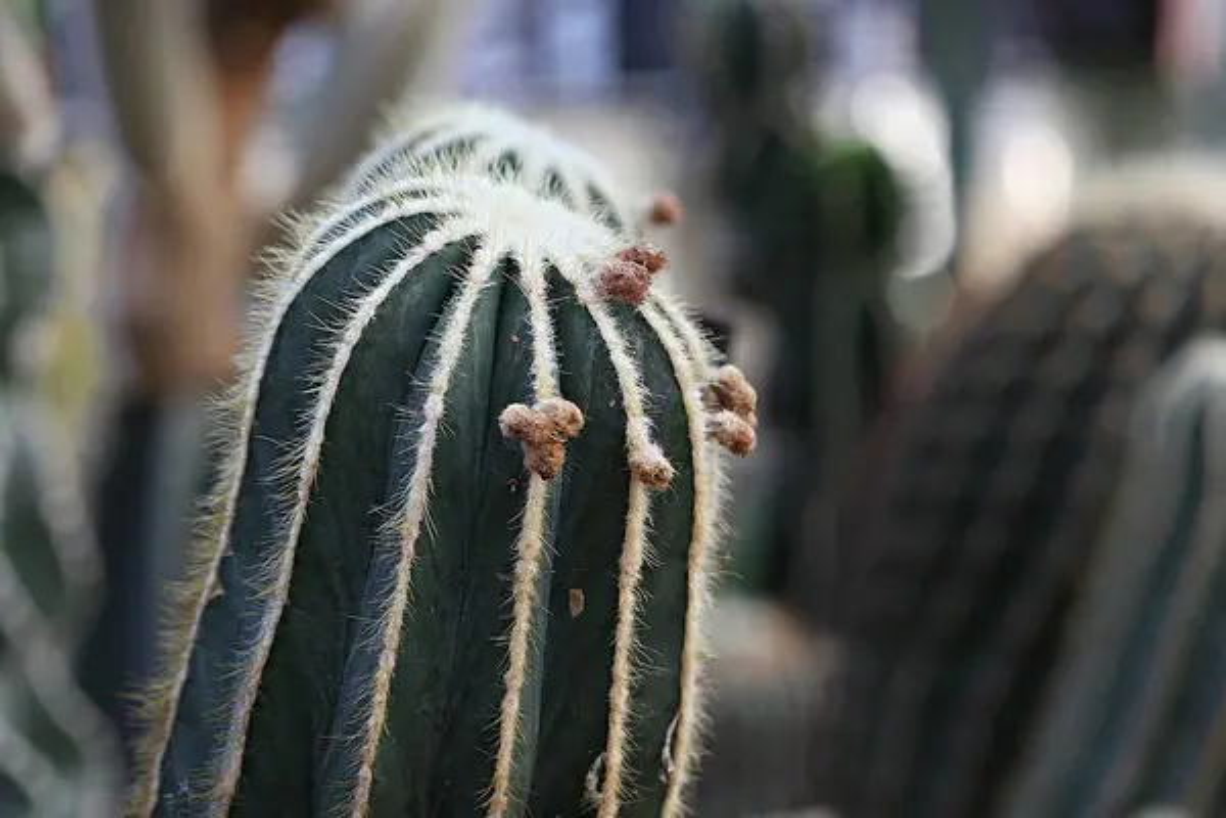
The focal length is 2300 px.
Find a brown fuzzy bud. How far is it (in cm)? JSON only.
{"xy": [542, 432], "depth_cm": 50.2}
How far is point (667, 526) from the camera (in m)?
0.535
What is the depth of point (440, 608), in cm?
52.2
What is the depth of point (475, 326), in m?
0.520
